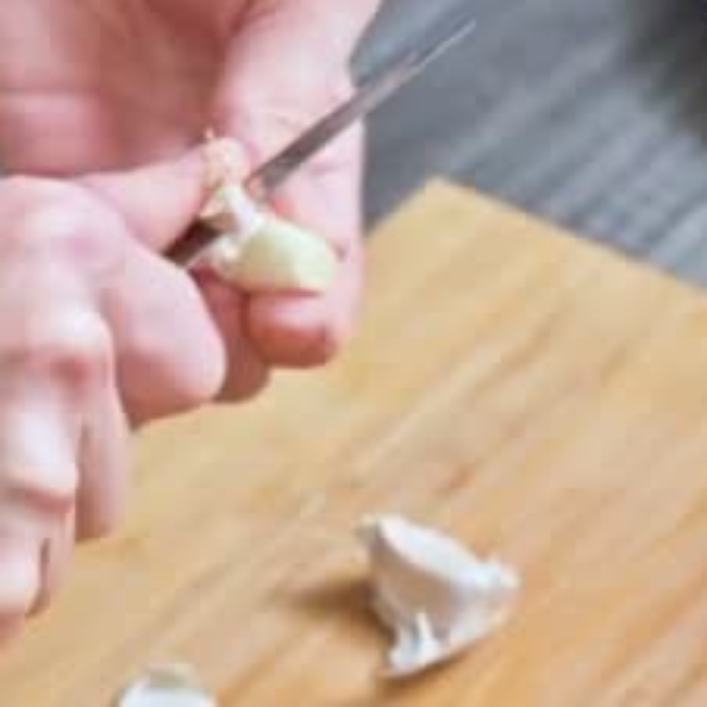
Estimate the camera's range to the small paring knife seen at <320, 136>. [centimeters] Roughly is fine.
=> 74
